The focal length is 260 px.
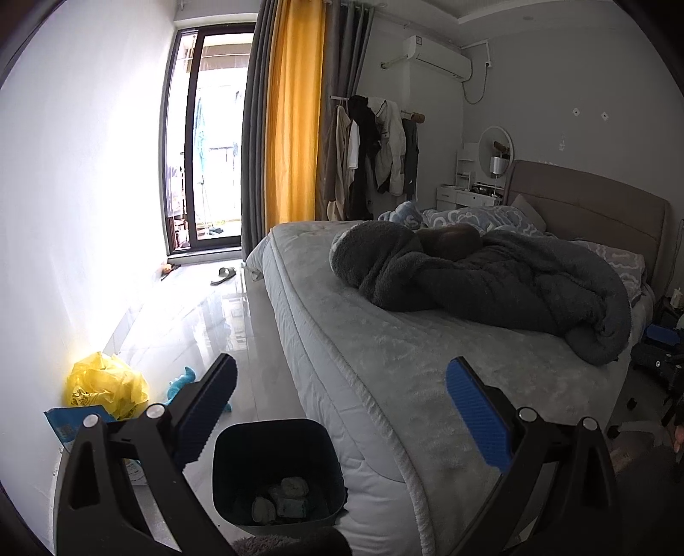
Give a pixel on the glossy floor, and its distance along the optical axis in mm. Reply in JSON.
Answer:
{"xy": [193, 324], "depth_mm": 1203}

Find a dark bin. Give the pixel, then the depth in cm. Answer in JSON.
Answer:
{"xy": [278, 470], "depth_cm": 51.5}

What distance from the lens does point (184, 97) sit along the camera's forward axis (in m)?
1.553

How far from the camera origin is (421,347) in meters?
0.423

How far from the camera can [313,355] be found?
49.3 centimetres

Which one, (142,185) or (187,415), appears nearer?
(187,415)

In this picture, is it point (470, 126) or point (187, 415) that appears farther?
point (470, 126)

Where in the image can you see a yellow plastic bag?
(107, 385)

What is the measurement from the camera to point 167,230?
6.336ft

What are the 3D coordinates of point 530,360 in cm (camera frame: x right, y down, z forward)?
(35.5, 14.3, 38.3)

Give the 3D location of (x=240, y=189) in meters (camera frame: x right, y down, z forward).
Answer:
(-0.742, -0.702, 1.782)

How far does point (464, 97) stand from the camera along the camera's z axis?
215.6 centimetres

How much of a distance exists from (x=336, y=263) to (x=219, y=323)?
0.895m

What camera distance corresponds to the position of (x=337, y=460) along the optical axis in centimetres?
37.6

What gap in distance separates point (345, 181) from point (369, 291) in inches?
59.70

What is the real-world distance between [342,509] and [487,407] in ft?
1.222

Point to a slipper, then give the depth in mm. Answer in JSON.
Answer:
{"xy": [223, 273], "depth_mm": 1779}

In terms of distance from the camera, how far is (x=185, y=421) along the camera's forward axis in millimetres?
69

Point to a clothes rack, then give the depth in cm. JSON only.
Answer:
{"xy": [376, 149], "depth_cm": 189.5}

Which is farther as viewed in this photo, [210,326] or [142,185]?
[142,185]

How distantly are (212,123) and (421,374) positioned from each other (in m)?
2.426

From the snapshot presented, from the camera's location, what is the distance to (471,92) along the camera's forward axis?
204.4 centimetres

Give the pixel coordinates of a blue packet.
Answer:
(69, 423)
